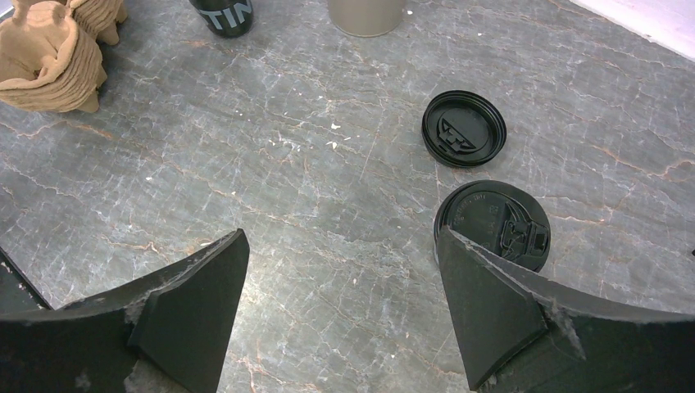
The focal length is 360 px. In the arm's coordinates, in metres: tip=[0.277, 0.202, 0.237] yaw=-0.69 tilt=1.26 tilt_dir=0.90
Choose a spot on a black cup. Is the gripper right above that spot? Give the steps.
Black cup: at (225, 24)
Going straight down, the gripper lands at: (351, 294)
Gap right in the picture ≈ -0.161 m
Gap up in the picture ≈ 0.331 m
Picture right, in the arm's axes = (cos(yaw), sin(yaw)) = (cos(-0.69), sin(-0.69)) = (0.771, -0.637)
Picture up, in the arm's axes = (-sin(yaw), cos(yaw)) = (0.637, 0.771)
Move = gap right · picture right + gap up · picture up = -0.161 · (0.771, -0.637) + 0.331 · (0.637, 0.771) = (0.087, 0.358) m
Target = tip + move = (0.277, 0.202) + (0.087, 0.358) = (0.364, 0.560) m
Length of the move = √(0.087² + 0.358²) = 0.368 m
Lined up (within 0.02 m)? 0.368 ≥ 0.02, so no
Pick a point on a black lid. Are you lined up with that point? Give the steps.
Black lid: at (464, 128)
Going straight down, the gripper lands at: (351, 294)
Gap right in the picture ≈ 0.128 m
Gap up in the picture ≈ 0.180 m
Picture right, in the arm's axes = (cos(yaw), sin(yaw)) = (cos(-0.69), sin(-0.69)) = (0.771, -0.637)
Picture up, in the arm's axes = (-sin(yaw), cos(yaw)) = (0.637, 0.771)
Move = gap right · picture right + gap up · picture up = 0.128 · (0.771, -0.637) + 0.180 · (0.637, 0.771) = (0.213, 0.057) m
Target = tip + move = (0.277, 0.202) + (0.213, 0.057) = (0.490, 0.259) m
Length of the move = √(0.213² + 0.057²) = 0.220 m
Lined up (within 0.02 m)? 0.220 ≥ 0.02, so no
